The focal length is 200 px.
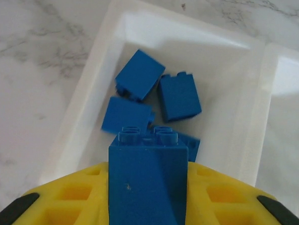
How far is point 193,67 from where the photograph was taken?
195 millimetres

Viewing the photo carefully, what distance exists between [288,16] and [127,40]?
0.699ft

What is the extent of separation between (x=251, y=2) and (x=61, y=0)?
0.764ft

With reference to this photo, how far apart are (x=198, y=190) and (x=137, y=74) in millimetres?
133

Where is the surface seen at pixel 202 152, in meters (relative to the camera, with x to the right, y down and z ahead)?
(0.048, 0.037, 0.182)

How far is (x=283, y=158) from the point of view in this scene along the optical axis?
213mm

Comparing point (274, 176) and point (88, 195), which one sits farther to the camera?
point (274, 176)

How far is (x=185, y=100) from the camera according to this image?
182 mm

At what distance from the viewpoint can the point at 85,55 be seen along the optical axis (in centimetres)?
21.7

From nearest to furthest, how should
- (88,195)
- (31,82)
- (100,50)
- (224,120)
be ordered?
(88,195)
(100,50)
(224,120)
(31,82)

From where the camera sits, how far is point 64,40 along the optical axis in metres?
0.218

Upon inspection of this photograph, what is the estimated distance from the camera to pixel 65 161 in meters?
0.126

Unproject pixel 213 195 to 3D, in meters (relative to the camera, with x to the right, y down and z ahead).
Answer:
(0.023, 0.030, 0.072)

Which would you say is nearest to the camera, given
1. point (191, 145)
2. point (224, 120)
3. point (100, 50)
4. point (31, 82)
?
point (100, 50)

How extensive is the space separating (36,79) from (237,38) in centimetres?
19.7

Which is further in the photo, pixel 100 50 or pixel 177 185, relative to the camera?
pixel 100 50

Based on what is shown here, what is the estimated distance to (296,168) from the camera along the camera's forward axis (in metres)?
0.212

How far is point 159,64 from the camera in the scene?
0.185 meters

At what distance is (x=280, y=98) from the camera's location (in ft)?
0.670

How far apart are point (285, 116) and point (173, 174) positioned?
0.664 ft

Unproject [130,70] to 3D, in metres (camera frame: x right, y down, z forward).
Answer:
(-0.017, -0.039, 0.182)

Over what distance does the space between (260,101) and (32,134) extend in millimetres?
208
